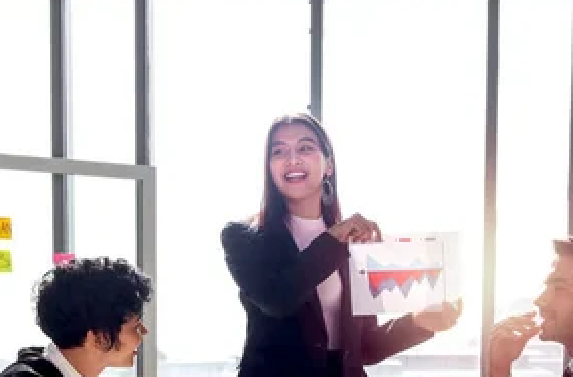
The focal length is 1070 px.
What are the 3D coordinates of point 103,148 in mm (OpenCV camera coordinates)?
(-828, -182, 4829)

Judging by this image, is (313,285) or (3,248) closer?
(313,285)

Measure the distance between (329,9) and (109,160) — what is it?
3.94 feet

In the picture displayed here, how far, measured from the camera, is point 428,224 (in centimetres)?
478

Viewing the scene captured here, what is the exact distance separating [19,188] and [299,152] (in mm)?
1825

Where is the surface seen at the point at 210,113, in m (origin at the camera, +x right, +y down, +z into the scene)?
(-0.34, -0.34, 4.86)

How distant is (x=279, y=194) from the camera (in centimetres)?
310

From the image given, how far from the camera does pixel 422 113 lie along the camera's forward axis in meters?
4.81

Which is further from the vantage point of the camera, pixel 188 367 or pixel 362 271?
pixel 188 367

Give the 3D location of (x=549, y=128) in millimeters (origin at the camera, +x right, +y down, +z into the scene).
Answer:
(1163, -266, 4756)

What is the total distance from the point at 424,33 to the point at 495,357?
231cm

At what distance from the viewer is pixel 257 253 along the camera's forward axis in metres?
2.98

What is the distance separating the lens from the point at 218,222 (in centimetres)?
485

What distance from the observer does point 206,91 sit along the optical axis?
15.9 ft

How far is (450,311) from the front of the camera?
3.11m

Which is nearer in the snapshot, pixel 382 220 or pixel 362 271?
pixel 362 271

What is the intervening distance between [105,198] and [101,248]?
0.22 metres

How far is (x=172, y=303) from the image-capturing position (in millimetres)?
4772

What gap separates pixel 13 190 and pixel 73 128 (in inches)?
20.5

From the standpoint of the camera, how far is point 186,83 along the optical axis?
4.85 metres

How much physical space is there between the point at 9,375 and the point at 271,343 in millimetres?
904
